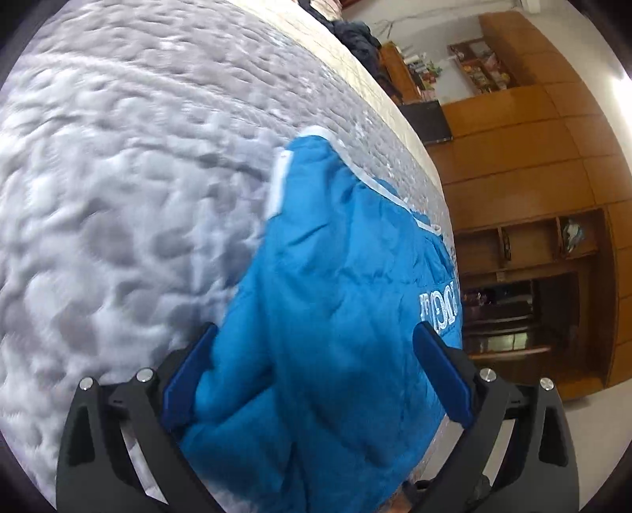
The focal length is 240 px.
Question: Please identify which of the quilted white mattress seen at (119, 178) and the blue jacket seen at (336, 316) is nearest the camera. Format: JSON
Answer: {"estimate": "quilted white mattress"}

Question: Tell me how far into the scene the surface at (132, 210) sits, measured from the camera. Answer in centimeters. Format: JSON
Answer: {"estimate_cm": 7.2}

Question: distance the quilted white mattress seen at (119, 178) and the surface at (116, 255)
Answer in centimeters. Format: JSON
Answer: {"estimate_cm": 3.1}

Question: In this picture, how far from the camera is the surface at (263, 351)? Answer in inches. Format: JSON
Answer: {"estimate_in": 3.7}

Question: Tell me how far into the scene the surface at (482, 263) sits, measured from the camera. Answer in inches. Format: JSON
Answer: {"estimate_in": 65.0}

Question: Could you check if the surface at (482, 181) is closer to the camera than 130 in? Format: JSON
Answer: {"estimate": true}

